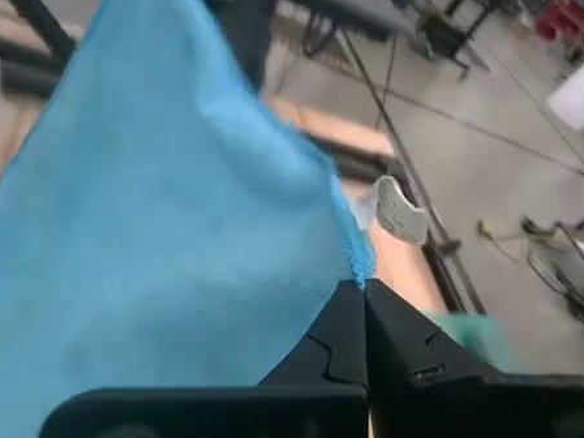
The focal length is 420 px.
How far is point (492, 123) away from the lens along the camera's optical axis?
4232 mm

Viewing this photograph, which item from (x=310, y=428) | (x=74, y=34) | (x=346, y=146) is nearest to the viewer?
(x=310, y=428)

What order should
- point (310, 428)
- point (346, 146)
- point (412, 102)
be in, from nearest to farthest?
point (310, 428)
point (346, 146)
point (412, 102)

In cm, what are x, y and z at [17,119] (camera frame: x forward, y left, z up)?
(48.7, 30.7, 11.2)

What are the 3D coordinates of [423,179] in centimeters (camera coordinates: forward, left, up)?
(285.2, -89.6, 27.1)

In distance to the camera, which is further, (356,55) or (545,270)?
(356,55)

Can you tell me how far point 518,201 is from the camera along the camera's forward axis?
3375 millimetres

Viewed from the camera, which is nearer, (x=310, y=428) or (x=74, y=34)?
(x=310, y=428)

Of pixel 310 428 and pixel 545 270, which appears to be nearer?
pixel 310 428

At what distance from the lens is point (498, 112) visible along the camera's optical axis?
4595 millimetres

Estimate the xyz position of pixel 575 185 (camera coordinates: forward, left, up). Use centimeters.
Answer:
(433.6, -301.8, 35.5)

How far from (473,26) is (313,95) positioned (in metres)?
2.986

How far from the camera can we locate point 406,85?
148.69 inches

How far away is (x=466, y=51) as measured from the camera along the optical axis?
5.261 meters

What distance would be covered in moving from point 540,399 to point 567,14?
7.252 meters

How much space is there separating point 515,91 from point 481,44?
0.877m

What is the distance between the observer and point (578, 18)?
5500 millimetres

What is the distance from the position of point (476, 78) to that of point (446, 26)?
0.800 m

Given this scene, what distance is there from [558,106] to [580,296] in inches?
144.15

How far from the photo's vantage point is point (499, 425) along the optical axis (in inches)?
1.49

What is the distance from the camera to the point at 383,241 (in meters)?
0.671

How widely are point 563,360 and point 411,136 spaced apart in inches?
70.52

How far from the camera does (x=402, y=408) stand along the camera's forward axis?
66 millimetres
